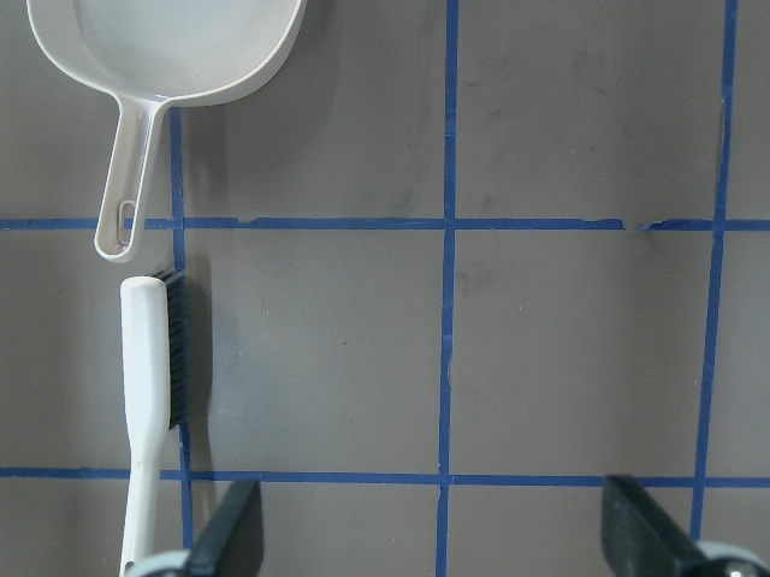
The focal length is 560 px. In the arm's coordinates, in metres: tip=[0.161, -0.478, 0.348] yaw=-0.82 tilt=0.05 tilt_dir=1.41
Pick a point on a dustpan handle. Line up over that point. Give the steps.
Dustpan handle: pixel (135, 150)
Spot straight below the gripper: (415, 332)
Gap right in the image ≈ -0.224 m
Gap up in the image ≈ 0.159 m
Image right, in the arm's axes = (cos(yaw), sin(yaw)) = (cos(-0.82), sin(-0.82)) = (0.682, -0.731)
Image up, in the arm's axes = (-sin(yaw), cos(yaw)) = (0.731, 0.682)
Move = gap right · image right + gap up · image up = -0.224 · (0.682, -0.731) + 0.159 · (0.731, 0.682) = (-0.037, 0.272) m
Target = tip + move = (0.161, -0.478) + (-0.037, 0.272) = (0.124, -0.206) m
Length of the move = √((-0.037)² + 0.272²) = 0.275 m
Already lined up (within 0.02 m)? 0.275 ≥ 0.02, so no
